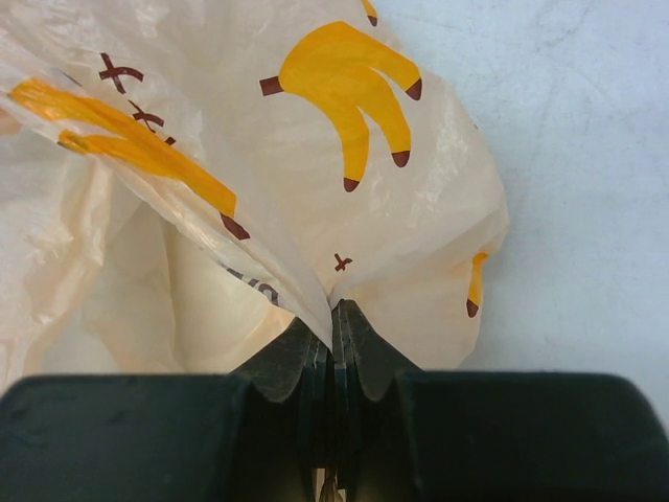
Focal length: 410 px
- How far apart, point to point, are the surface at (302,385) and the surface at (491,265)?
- 194 mm
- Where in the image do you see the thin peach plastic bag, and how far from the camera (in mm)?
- (315,157), 199 mm
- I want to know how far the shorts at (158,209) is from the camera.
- not in view
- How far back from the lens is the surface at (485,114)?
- 253 mm
